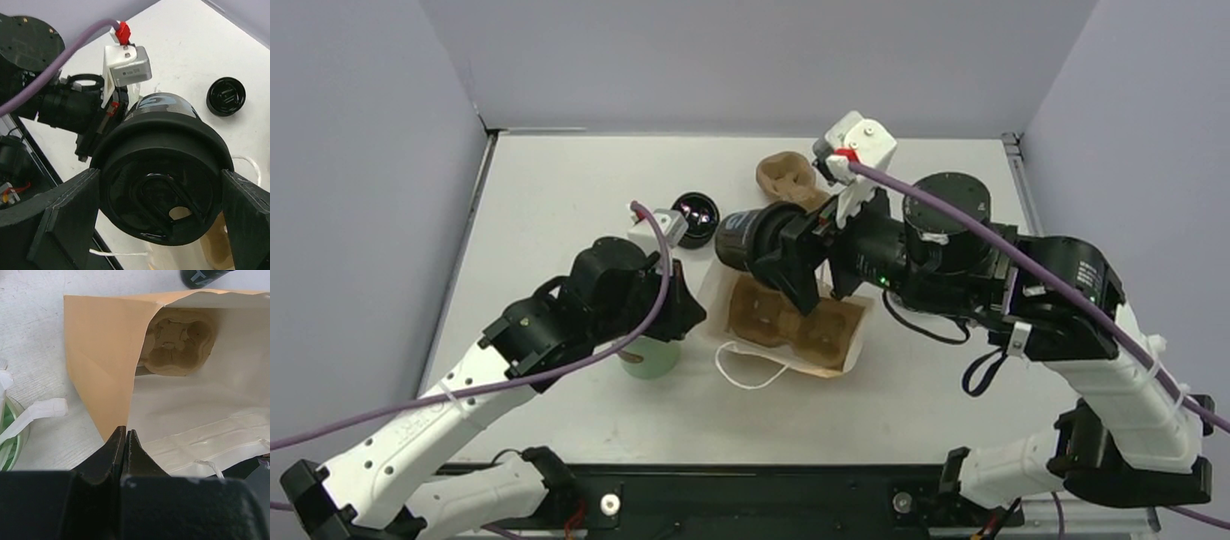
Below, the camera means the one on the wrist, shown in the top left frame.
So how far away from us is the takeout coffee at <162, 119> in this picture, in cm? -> 13.4 cm
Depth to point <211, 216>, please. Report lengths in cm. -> 14.0 cm
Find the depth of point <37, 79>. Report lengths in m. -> 0.211 m
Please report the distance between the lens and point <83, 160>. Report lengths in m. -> 0.333 m
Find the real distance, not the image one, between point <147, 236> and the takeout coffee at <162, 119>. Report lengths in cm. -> 7.4 cm
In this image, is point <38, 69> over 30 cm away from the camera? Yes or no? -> no
